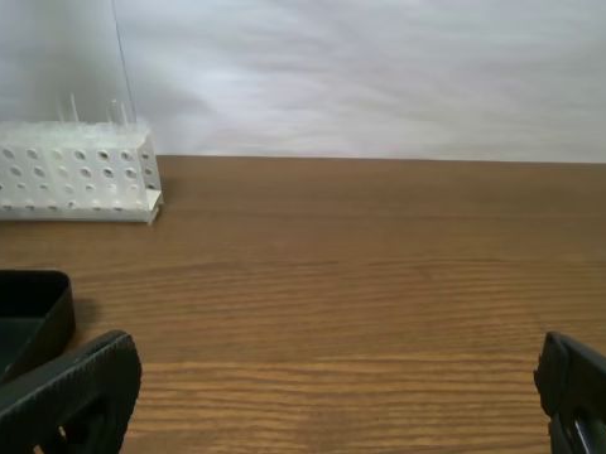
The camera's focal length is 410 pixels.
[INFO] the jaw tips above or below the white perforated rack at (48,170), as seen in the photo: Below
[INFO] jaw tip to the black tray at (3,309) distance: 33.4 cm
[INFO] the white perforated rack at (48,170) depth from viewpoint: 41.0 cm
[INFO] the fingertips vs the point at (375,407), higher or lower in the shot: Higher
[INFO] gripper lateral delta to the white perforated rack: Left 31.0 cm
